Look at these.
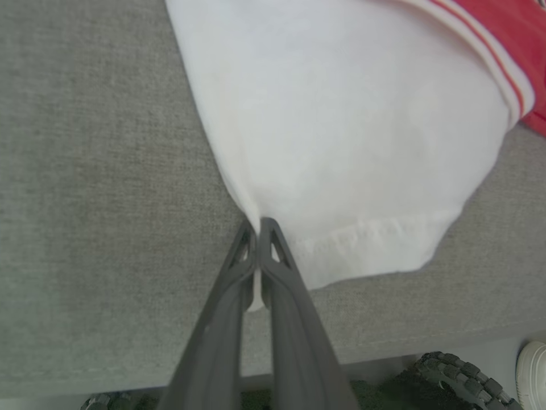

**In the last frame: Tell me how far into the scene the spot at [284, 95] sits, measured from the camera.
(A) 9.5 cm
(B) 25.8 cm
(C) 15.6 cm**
A

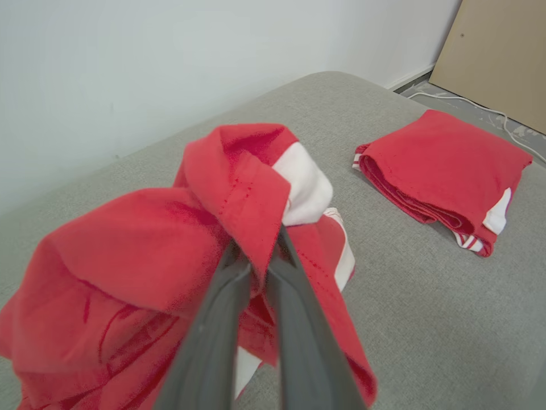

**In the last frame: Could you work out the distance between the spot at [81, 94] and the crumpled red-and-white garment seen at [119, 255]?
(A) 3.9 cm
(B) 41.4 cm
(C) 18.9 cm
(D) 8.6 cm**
B

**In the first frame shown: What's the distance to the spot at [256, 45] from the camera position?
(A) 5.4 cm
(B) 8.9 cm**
B

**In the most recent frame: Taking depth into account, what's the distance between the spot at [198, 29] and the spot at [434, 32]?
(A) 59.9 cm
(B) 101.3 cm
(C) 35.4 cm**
B

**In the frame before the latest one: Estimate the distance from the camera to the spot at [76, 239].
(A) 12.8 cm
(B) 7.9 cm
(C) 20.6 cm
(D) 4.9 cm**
B

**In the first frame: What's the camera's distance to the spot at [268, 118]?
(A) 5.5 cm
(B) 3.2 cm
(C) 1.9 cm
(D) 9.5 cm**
D

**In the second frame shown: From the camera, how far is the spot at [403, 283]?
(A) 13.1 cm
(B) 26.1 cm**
B

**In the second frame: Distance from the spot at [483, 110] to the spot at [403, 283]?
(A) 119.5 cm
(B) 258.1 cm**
A

